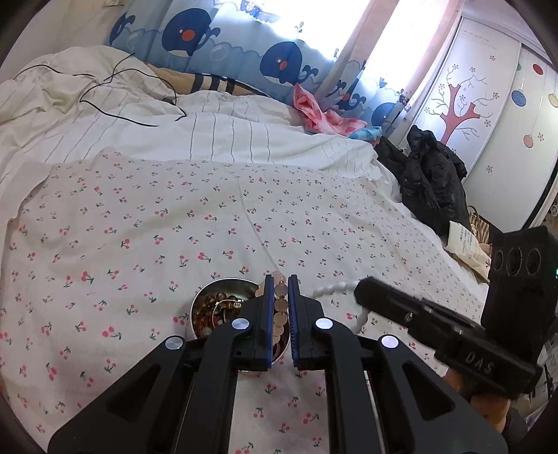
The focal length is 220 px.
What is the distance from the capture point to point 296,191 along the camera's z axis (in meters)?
0.46

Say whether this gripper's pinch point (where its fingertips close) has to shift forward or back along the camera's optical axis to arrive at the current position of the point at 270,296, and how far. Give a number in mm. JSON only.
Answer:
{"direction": "back", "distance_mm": 29}

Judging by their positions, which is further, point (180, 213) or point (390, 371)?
point (180, 213)

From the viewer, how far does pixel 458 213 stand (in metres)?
0.64

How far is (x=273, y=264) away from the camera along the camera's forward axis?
0.973 ft

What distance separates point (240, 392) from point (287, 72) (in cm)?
112.3

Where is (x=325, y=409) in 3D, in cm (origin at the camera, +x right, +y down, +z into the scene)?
(5.1, 19.6, 16.6)

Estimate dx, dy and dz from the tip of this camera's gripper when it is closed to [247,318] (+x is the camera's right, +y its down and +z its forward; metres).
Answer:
(-0.013, 0.004, -0.044)

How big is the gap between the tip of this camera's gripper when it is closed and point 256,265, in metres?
0.16

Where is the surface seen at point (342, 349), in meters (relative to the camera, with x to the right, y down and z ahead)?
(0.022, 0.041, 0.062)

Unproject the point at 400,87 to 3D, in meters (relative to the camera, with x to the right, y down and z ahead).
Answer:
(0.760, -0.865, 0.964)

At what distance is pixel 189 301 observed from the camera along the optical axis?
0.21 meters

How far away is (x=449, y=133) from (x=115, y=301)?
1.86 m

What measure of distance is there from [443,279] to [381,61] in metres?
1.13

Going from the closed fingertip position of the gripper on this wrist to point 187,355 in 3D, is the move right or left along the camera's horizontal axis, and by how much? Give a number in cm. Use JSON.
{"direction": "left", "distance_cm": 3.3}

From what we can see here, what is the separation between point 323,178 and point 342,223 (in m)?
0.17

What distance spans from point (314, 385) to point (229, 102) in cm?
83.0

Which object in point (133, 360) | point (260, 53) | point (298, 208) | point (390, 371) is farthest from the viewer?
point (260, 53)

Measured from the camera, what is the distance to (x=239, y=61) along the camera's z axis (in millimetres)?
722

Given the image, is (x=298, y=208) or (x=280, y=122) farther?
(x=280, y=122)

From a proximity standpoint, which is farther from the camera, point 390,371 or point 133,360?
point 133,360

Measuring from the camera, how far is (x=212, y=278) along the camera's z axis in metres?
0.24

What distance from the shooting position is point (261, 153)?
56.2 cm

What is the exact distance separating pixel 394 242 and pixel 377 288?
0.39 metres

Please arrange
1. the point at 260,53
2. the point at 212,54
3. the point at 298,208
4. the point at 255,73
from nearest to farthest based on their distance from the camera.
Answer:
the point at 298,208 < the point at 212,54 < the point at 260,53 < the point at 255,73

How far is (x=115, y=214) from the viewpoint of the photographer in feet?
0.76

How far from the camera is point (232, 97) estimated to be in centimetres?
73.0
